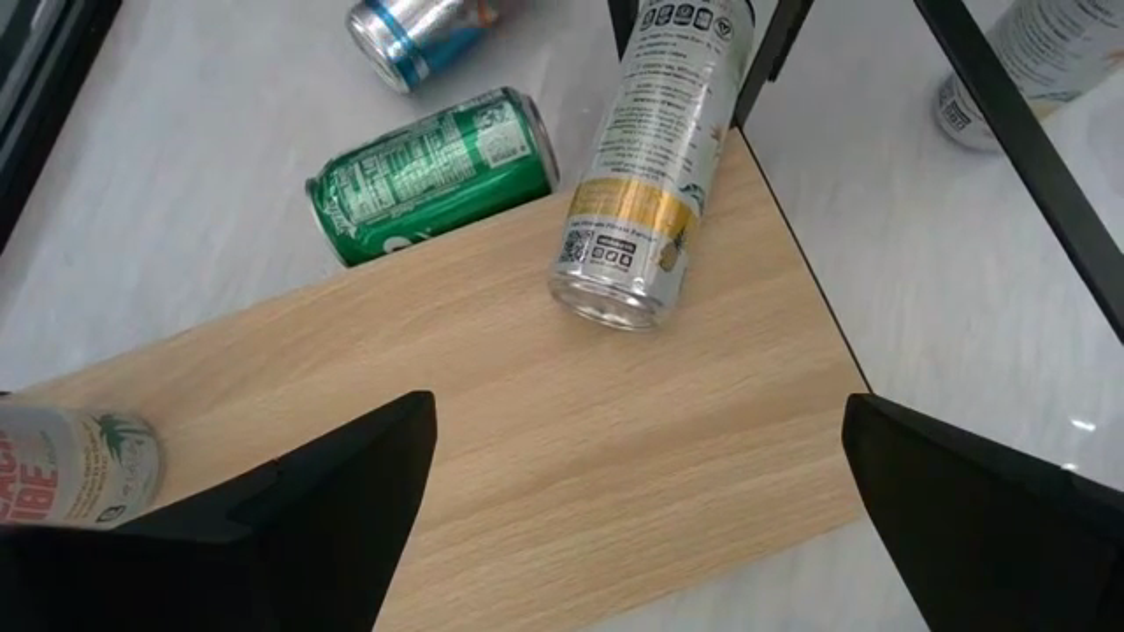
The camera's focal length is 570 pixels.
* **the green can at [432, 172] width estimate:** 5.8 cm
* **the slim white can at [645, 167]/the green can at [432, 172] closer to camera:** the slim white can
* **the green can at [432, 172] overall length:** 12.3 cm
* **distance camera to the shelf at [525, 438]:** 26.5 cm
